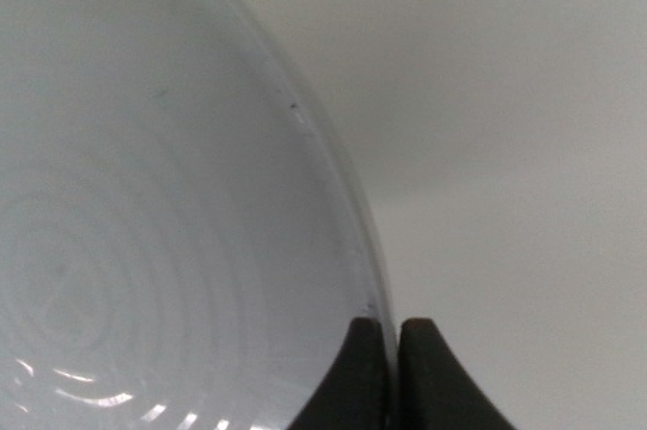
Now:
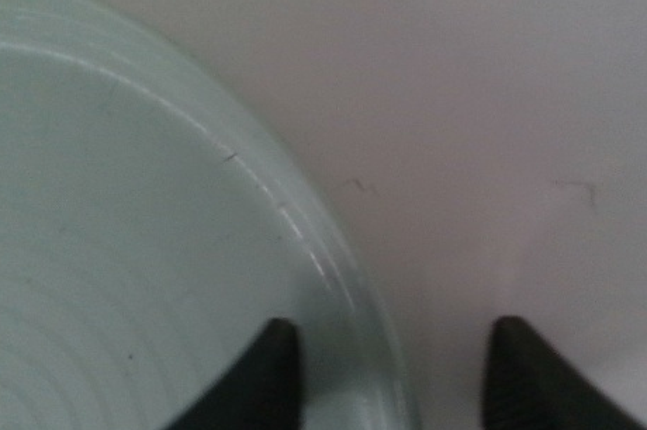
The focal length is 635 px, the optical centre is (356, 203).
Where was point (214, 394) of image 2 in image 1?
on the gripper
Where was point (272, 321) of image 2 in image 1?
on the gripper
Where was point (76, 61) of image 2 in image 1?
out of view
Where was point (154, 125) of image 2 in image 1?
out of view
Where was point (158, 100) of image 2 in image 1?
out of view
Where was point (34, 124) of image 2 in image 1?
out of view
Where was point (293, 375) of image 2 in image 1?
on the gripper
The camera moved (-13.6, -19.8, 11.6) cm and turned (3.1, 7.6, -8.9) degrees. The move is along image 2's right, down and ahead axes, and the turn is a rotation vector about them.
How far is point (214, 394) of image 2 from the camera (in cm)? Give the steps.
In image 1: it moves with the camera, so can't triangulate
Depth by eye ≈ 8.9 cm
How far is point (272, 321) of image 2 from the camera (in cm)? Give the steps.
In image 1: it moves with the camera, so can't triangulate
Depth by eye ≈ 11.6 cm
